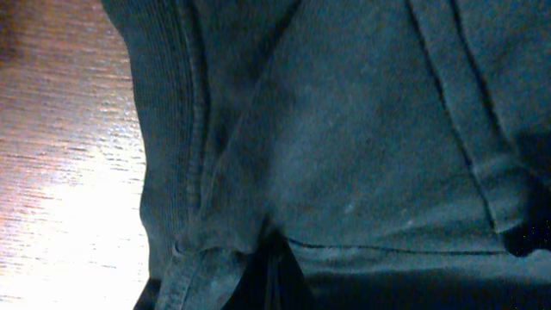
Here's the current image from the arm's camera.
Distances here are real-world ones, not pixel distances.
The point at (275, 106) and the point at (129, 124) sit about 1.7 inches from each other.
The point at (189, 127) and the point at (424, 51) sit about 2.6 inches from each other.
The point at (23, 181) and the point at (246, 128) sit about 3.2 inches from each other.
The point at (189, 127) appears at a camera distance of 3.2 inches.
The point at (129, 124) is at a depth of 3.2 inches.
